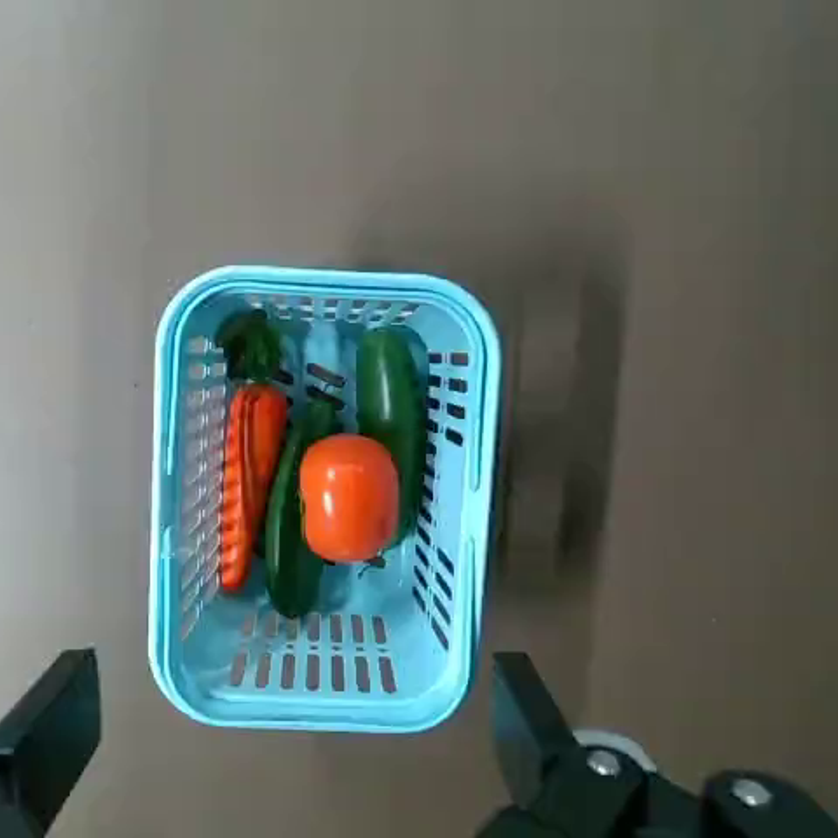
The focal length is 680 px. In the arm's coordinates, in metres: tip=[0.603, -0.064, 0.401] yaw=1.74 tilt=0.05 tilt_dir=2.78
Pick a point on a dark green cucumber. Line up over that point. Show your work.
Dark green cucumber: at (390, 398)
Where the gripper would land: (315, 469)
Offset right in the image ~ 0.054 m
Offset up in the image ~ 0.044 m
Image right, in the arm's axes = (cos(yaw), sin(yaw)) = (cos(1.74), sin(1.74)) = (-0.168, 0.986)
Image up, in the arm's axes = (-sin(yaw), cos(yaw)) = (-0.986, -0.168)
Move = offset right * image right + offset up * image up = 0.054 * (-0.168, 0.986) + 0.044 * (-0.986, -0.168) = (-0.052, 0.046) m
New position = tip + move = (0.603, -0.064) + (-0.052, 0.046) = (0.551, -0.018) m
Distance to move = sqrt((-0.052)**2 + 0.046**2) = 0.069 m
Already lined up (within 0.02 m)? 0.069 >= 0.02, so no
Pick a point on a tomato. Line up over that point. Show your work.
Tomato: at (348, 494)
Where the gripper would land: (315, 469)
Offset right in the image ~ 0.021 m
Offset up in the image ~ -0.016 m
Image right, in the arm's axes = (cos(yaw), sin(yaw)) = (cos(1.74), sin(1.74)) = (-0.168, 0.986)
Image up, in the arm's axes = (-sin(yaw), cos(yaw)) = (-0.986, -0.168)
Move = offset right * image right + offset up * image up = 0.021 * (-0.168, 0.986) + (-0.016) * (-0.986, -0.168) = (0.012, 0.023) m
New position = tip + move = (0.603, -0.064) + (0.012, 0.023) = (0.615, -0.041) m
Distance to move = sqrt(0.012**2 + 0.023**2) = 0.026 m
Already lined up (within 0.02 m)? 0.026 >= 0.02, so no
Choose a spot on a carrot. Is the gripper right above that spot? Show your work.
Carrot: at (250, 468)
Where the gripper would land: (315, 469)
Offset right in the image ~ -0.050 m
Offset up in the image ~ -0.008 m
Image right, in the arm's axes = (cos(yaw), sin(yaw)) = (cos(1.74), sin(1.74)) = (-0.168, 0.986)
Image up, in the arm's axes = (-sin(yaw), cos(yaw)) = (-0.986, -0.168)
Move = offset right * image right + offset up * image up = -0.050 * (-0.168, 0.986) + (-0.008) * (-0.986, -0.168) = (0.016, -0.048) m
New position = tip + move = (0.603, -0.064) + (0.016, -0.048) = (0.619, -0.112) m
Distance to move = sqrt(0.016**2 + (-0.048)**2) = 0.051 m
Lined up (within 0.02 m)? 0.051 >= 0.02, so no
